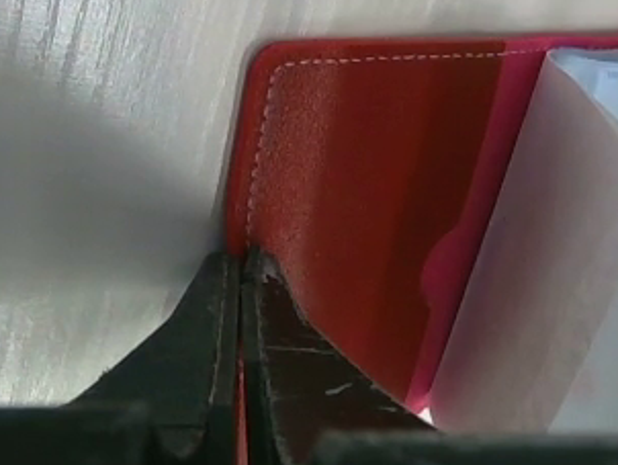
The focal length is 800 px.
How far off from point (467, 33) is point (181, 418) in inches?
4.19

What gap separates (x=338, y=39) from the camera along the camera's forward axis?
0.442 feet

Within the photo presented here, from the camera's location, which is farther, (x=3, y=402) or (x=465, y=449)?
(x=3, y=402)

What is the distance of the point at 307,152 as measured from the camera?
0.141m

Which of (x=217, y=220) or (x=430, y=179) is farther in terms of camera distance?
(x=430, y=179)

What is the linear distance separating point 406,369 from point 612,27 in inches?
3.71

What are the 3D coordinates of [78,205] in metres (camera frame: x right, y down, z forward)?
(-0.036, -0.004, 0.121)

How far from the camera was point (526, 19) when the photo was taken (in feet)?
0.541

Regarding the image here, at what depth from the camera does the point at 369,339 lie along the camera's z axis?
0.606 ft

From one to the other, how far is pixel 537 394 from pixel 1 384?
115 millimetres

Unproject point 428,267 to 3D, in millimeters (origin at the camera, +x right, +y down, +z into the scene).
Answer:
(27, 8, 185)

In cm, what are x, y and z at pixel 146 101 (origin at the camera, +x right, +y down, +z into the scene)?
(-2.5, -2.0, 11.9)

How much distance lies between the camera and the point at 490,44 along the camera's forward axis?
0.515 ft

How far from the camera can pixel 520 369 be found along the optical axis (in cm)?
18.8

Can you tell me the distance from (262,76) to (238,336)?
0.046 metres

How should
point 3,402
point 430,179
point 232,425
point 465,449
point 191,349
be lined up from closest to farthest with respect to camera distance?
point 465,449
point 232,425
point 191,349
point 3,402
point 430,179

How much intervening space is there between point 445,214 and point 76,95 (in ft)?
0.306

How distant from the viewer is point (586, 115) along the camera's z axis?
16.6cm

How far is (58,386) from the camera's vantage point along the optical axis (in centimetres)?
13.8

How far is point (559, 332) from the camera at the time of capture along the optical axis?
178 millimetres

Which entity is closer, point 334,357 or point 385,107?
point 334,357

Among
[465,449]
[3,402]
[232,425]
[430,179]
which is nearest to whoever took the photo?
[465,449]

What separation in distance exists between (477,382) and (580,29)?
8.6cm
